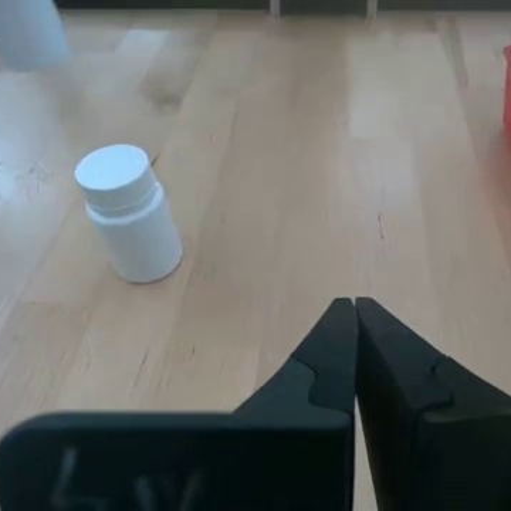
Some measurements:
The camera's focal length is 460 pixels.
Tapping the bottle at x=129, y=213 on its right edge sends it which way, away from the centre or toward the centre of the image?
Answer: away from the centre
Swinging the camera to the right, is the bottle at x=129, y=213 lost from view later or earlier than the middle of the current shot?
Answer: earlier
